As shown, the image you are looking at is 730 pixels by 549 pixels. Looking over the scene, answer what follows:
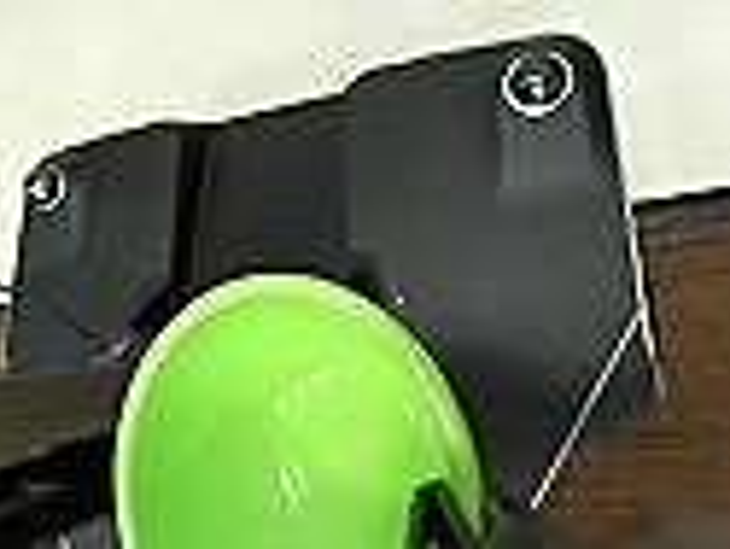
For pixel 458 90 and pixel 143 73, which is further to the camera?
pixel 143 73

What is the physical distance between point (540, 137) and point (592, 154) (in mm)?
43

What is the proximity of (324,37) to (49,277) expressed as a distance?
1.715 ft

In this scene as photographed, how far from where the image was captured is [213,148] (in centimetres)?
59.7

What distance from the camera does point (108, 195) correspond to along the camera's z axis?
0.59m

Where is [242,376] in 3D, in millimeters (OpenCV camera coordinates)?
(-42, 35, 181)

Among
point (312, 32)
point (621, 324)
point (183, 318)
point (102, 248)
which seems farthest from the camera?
point (312, 32)

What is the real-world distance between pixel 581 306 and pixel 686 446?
331 millimetres

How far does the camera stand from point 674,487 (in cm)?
58.2

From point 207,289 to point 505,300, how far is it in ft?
1.00

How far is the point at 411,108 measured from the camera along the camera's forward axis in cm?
46.4

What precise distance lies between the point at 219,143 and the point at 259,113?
0.187 ft

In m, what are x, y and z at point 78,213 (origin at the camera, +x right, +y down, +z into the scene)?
(-0.320, -0.069, 0.600)

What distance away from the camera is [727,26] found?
0.63 m

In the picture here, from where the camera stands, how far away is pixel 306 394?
0.18 metres

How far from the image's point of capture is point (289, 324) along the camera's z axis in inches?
6.94

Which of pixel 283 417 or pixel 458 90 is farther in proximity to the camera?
pixel 458 90

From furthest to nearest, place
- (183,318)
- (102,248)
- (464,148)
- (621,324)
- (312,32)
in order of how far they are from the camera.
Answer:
(312,32)
(102,248)
(464,148)
(621,324)
(183,318)

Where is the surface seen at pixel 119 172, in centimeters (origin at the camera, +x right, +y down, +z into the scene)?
(-27.0, -11.3, 58.9)

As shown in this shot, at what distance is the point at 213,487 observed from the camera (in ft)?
0.57

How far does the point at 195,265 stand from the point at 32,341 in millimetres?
206

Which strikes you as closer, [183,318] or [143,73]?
[183,318]

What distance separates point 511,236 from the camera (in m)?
0.41
